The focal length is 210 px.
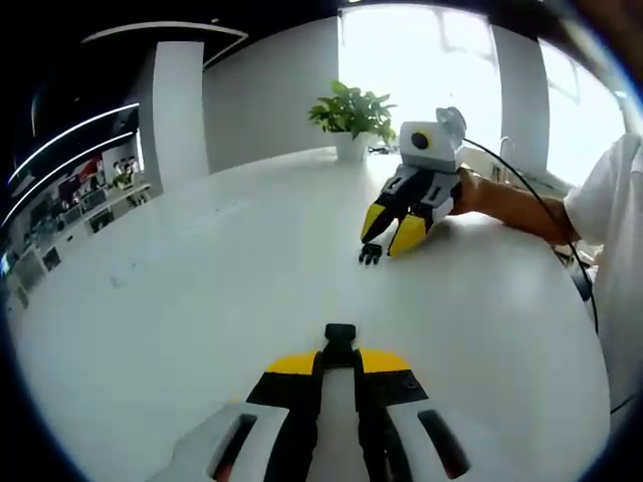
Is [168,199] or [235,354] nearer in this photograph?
[235,354]

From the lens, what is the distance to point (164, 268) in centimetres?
21.2

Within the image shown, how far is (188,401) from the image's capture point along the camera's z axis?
3.46 inches

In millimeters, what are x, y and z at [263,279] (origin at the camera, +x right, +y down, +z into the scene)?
(-65, 26, 196)

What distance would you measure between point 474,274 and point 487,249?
0.244 feet

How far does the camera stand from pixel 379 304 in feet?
0.541

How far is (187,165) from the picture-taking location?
1.906m

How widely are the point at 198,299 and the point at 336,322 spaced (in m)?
0.130

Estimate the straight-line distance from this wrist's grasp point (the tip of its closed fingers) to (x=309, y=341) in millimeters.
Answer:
21

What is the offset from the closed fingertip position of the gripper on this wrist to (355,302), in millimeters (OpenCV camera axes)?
(22, -10, 44)

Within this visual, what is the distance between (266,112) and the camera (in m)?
2.065

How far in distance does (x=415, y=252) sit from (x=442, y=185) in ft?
0.287

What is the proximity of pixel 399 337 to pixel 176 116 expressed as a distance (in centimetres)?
271.7

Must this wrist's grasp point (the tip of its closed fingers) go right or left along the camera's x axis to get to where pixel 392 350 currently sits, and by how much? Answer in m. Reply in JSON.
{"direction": "right", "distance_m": 0.043}

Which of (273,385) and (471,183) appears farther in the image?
(471,183)

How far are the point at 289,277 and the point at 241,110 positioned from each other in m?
2.871

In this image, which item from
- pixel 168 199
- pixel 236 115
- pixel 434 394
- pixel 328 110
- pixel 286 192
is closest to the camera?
pixel 434 394

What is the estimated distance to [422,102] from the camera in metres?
1.596

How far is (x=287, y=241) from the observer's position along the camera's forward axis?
0.842ft

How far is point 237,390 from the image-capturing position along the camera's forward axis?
0.102 meters

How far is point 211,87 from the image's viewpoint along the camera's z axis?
5.543ft

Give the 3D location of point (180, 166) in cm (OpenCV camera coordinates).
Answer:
(-171.6, -98.5, 182.7)

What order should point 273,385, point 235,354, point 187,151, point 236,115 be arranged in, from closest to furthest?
point 273,385 < point 235,354 < point 187,151 < point 236,115

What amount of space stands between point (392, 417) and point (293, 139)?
255.4 centimetres

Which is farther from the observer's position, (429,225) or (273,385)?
(429,225)

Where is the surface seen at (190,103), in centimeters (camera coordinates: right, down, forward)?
(-161.1, -170.3, 157.7)

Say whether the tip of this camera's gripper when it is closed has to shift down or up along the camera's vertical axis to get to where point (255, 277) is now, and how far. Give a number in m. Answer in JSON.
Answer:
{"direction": "up", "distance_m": 0.026}
